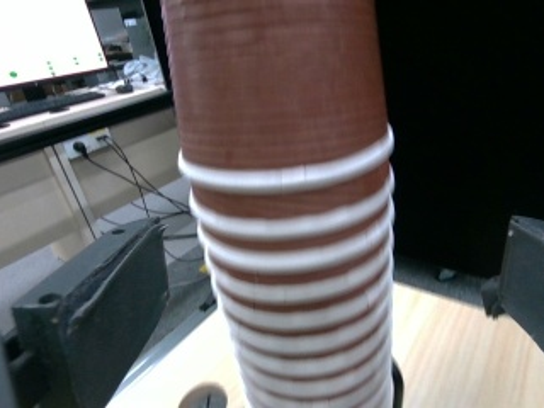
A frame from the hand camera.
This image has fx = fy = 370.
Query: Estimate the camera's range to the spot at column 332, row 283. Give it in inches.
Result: 5.4
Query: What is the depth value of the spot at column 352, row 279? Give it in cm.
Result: 14.0
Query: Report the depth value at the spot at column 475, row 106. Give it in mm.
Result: 538
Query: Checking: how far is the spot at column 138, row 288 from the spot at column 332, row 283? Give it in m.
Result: 0.078
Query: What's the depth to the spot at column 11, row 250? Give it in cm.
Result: 131.5
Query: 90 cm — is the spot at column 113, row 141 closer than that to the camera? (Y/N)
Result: N
